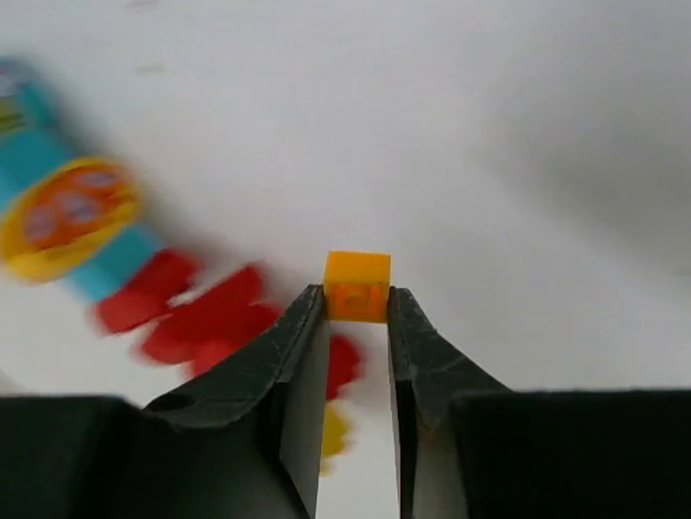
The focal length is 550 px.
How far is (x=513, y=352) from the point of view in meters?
0.24

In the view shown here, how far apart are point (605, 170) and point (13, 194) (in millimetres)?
240

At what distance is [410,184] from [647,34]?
0.09 metres

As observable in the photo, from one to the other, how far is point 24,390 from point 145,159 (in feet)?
1.37

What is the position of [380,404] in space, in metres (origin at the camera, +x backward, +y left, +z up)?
(-0.073, -0.005, -0.019)

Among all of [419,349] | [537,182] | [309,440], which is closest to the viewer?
[309,440]

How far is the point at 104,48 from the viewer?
0.22 metres

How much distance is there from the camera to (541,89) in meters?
0.16

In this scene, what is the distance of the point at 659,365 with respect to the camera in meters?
0.21

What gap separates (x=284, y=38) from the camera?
0.615 feet

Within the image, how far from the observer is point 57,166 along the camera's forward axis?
0.843 feet

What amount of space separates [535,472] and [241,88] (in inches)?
7.92

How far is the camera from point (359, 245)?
23.9 centimetres

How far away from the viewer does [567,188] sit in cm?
18.0

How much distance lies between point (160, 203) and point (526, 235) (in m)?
0.18

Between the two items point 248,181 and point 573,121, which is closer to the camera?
point 573,121

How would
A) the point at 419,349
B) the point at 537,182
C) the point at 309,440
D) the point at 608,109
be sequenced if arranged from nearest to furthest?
the point at 309,440
the point at 419,349
the point at 608,109
the point at 537,182

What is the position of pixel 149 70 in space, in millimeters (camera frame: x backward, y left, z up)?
(-222, 79, 77)

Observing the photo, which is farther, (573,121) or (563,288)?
(563,288)

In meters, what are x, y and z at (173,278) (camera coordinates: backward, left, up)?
(-0.266, 0.082, -0.009)

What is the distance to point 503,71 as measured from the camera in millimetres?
163

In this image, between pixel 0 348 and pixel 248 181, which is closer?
pixel 248 181

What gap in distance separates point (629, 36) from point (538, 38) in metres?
0.02
